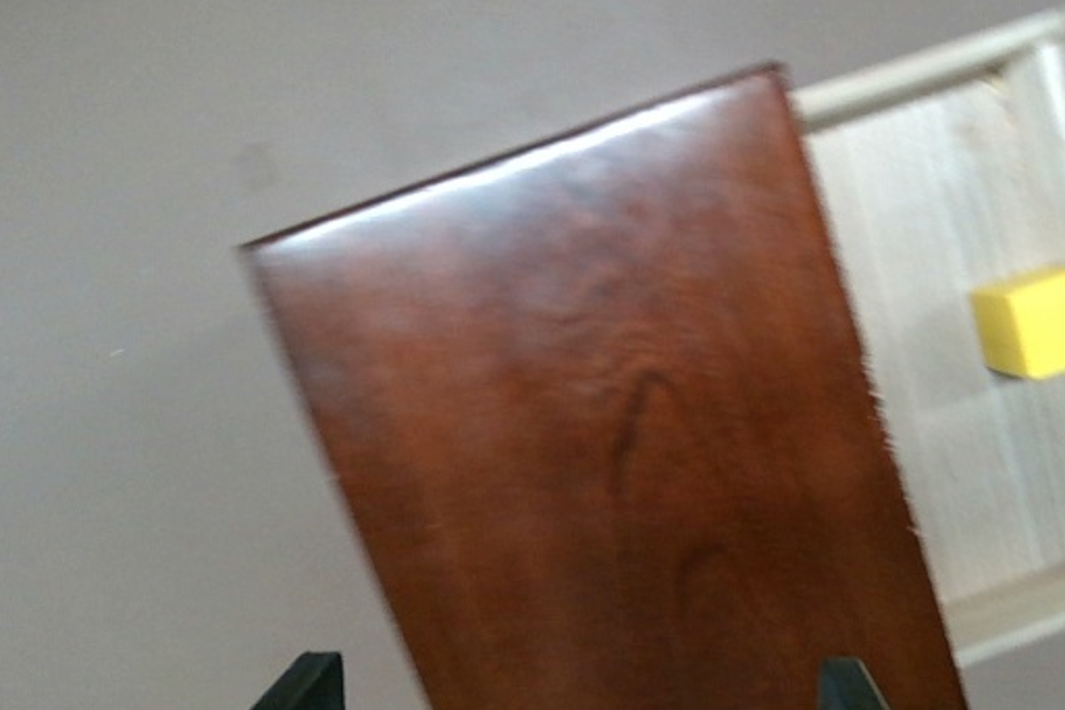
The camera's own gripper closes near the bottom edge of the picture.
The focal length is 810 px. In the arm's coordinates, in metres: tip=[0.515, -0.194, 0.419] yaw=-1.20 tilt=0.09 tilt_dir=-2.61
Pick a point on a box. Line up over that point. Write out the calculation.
Box: at (608, 467)
Spot straight below the gripper: (605, 422)
Offset right in the picture ≈ 0.002 m
Offset up in the picture ≈ -0.021 m
Picture right, in the arm's axes = (cos(yaw), sin(yaw)) = (cos(-1.20), sin(-1.20)) = (0.362, -0.932)
Picture up, in the arm's axes = (-sin(yaw), cos(yaw)) = (0.932, 0.362)
Move = offset right × picture right + offset up × picture up = 0.002 × (0.362, -0.932) + (-0.021) × (0.932, 0.362) = (-0.019, -0.009) m
Goal = tip + move = (0.515, -0.194) + (-0.019, -0.009) = (0.496, -0.203) m
Length of the move = √((-0.019)² + (-0.009)²) = 0.021 m
Lined up before moving (within 0.02 m)? 0.021 ≥ 0.02, so no
